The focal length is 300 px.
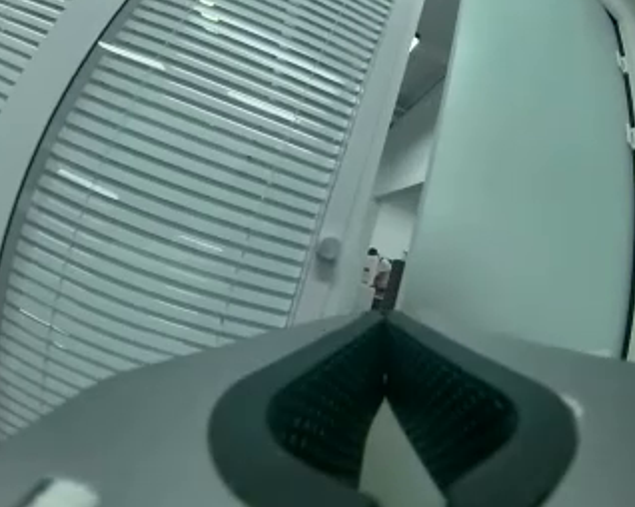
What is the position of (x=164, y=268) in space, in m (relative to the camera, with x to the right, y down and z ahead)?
(-0.193, 0.025, 0.388)

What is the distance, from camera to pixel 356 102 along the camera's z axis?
1.323ft

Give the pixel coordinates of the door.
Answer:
[532,120]

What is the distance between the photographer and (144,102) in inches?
14.14

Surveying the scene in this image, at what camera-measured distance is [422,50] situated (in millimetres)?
2394

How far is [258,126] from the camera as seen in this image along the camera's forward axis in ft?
1.277

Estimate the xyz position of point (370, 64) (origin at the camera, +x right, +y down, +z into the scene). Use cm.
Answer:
(7.3, -28.9, 39.8)

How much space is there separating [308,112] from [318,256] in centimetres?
20.2

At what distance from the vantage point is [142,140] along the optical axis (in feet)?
1.199

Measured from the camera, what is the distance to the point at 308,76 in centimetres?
39.2

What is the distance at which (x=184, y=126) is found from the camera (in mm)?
373

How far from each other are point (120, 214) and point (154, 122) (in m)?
0.125

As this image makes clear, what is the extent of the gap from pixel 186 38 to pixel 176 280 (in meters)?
0.330

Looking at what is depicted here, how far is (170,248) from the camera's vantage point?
1.269ft

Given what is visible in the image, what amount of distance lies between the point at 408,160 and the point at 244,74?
2804 millimetres
